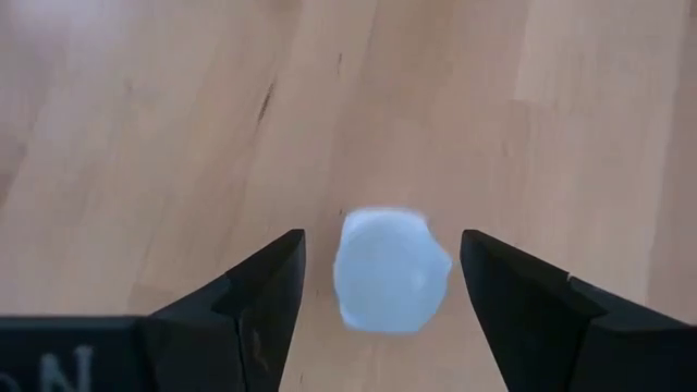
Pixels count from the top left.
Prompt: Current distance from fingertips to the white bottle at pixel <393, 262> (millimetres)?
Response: 12 mm

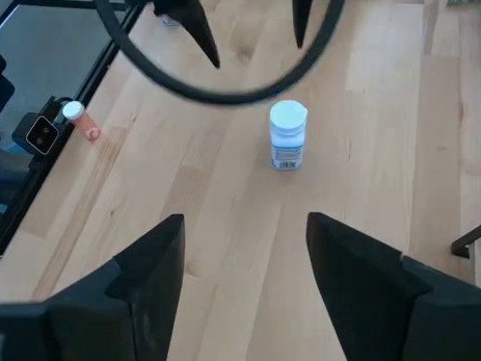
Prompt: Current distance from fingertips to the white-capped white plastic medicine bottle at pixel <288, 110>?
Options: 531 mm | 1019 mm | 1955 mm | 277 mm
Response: 277 mm

